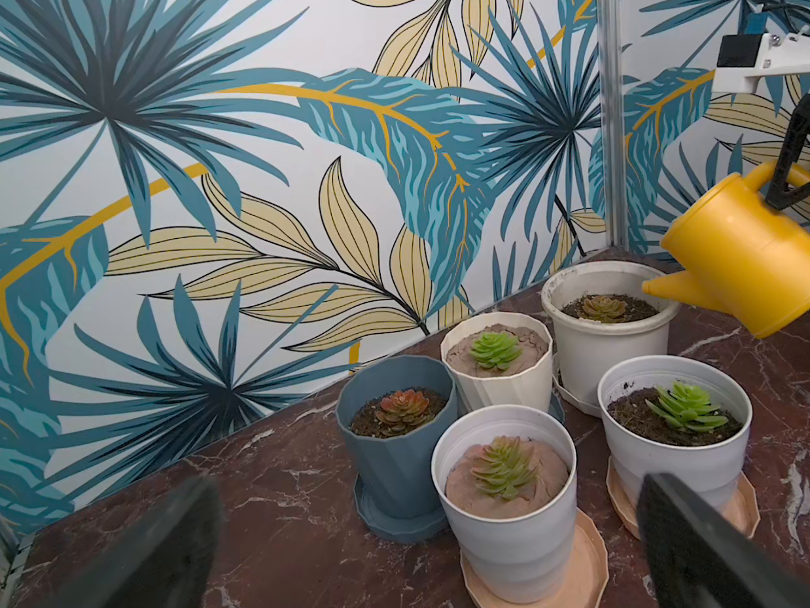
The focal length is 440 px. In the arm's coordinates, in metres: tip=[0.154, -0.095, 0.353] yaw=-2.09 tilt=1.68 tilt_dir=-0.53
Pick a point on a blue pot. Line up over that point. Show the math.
Blue pot: at (391, 461)
Where the gripper would land: below the picture
Error right in the picture ≈ -0.075 m
Error up in the picture ≈ 0.270 m
Picture right, in the arm's axes = (cos(yaw), sin(yaw)) = (cos(-2.09), sin(-2.09)) = (-0.496, -0.868)
Picture up, in the arm's axes = (-sin(yaw), cos(yaw)) = (0.868, -0.496)
Move = error right × picture right + error up × picture up = -0.075 × (-0.496, -0.868) + 0.270 × (0.868, -0.496) = (0.272, -0.069) m
Target = tip + move = (0.154, -0.095) + (0.272, -0.069) = (0.426, -0.164) m
Length of the move = √(0.272² + (-0.069)²) = 0.281 m
Already lined up (within 0.02 m)? 0.281 ≥ 0.02, so no
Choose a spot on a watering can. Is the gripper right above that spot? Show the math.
Watering can: at (762, 270)
Where the gripper would land: below the picture
Error right in the picture ≈ 0.278 m
Error up in the picture ≈ 0.281 m
Picture right, in the arm's axes = (cos(yaw), sin(yaw)) = (cos(-2.09), sin(-2.09)) = (-0.496, -0.868)
Picture up, in the arm's axes = (-sin(yaw), cos(yaw)) = (0.868, -0.496)
Move = error right × picture right + error up × picture up = 0.278 × (-0.496, -0.868) + 0.281 × (0.868, -0.496) = (0.106, -0.381) m
Target = tip + move = (0.154, -0.095) + (0.106, -0.381) = (0.260, -0.476) m
Length of the move = √(0.106² + (-0.381)²) = 0.395 m
Lined up (within 0.02 m)? 0.395 ≥ 0.02, so no
